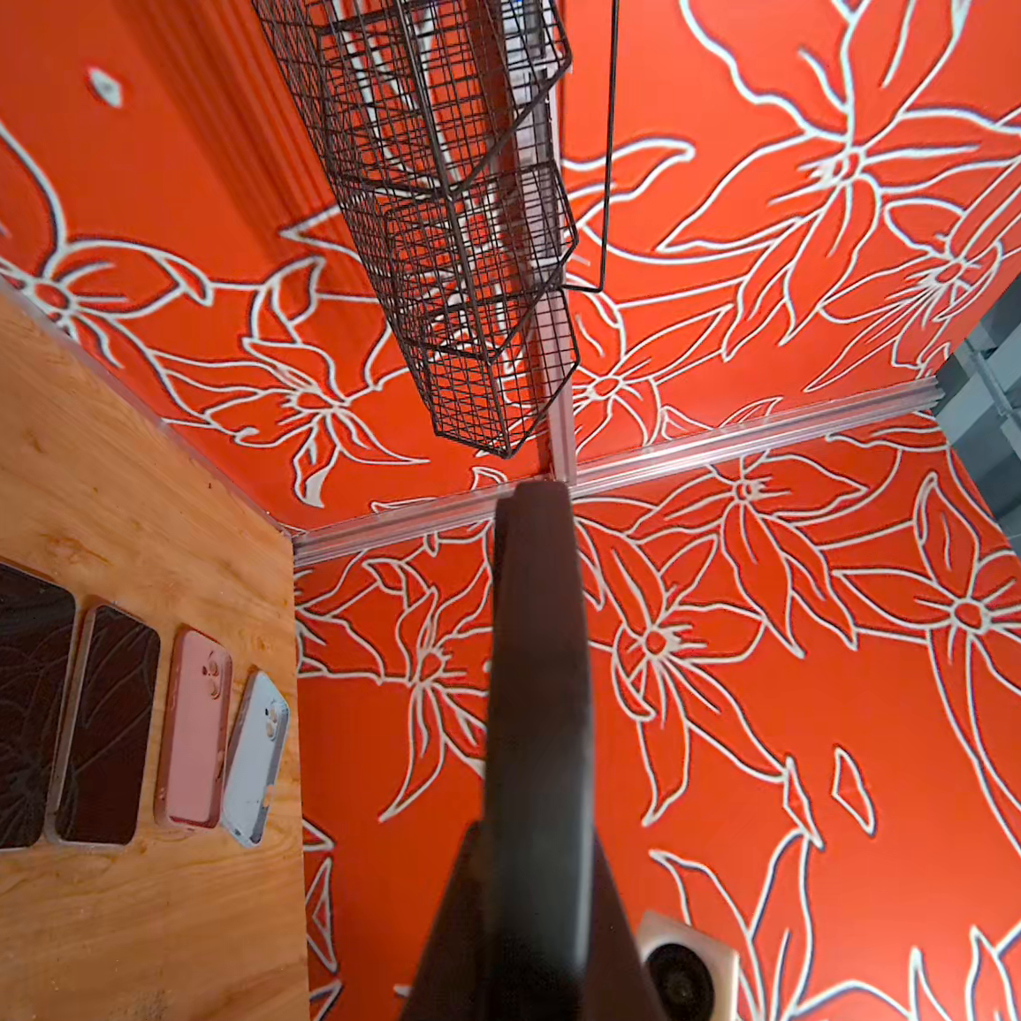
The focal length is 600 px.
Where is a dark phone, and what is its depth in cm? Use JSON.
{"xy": [105, 742], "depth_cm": 40.9}
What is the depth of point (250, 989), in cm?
51.4
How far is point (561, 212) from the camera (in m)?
0.457
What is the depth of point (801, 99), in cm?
45.0
